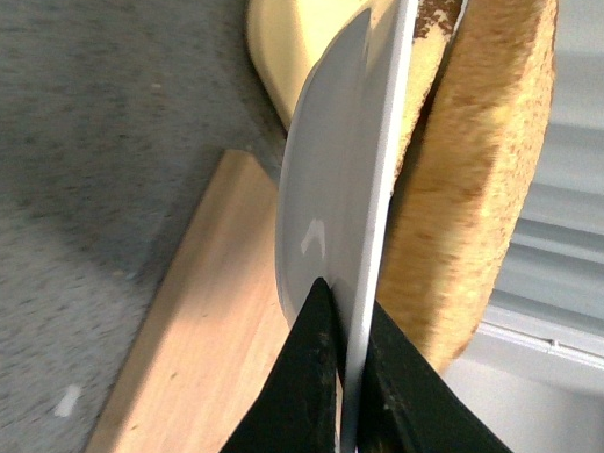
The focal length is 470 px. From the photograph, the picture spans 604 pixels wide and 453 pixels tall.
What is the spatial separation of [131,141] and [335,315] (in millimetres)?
133

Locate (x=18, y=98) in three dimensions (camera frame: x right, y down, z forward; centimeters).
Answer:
(-8.7, -3.9, 13.7)

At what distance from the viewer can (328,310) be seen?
8.5 cm

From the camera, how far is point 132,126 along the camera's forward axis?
18.2cm

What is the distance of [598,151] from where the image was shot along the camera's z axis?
0.589 meters

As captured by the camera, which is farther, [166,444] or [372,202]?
[166,444]

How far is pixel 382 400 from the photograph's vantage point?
7.1cm

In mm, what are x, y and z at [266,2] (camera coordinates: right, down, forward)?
(-18, -116, 237)

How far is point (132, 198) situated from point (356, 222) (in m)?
0.135

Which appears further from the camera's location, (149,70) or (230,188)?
(230,188)

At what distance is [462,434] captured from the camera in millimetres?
62

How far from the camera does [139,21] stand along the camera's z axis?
0.177 m

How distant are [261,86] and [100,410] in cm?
18.6

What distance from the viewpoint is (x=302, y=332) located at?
0.080m

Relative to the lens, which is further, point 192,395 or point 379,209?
point 192,395

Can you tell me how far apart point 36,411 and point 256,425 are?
0.464 ft

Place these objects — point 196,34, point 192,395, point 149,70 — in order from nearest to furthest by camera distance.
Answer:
point 149,70, point 196,34, point 192,395

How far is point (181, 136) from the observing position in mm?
210

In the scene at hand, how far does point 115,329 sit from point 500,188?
158mm

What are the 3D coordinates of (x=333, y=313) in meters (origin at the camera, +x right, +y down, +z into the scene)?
(0.006, 0.016, 0.086)

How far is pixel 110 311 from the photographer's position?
18.9cm

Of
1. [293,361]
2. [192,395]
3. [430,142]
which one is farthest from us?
[192,395]

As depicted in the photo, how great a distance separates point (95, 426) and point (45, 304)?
64mm
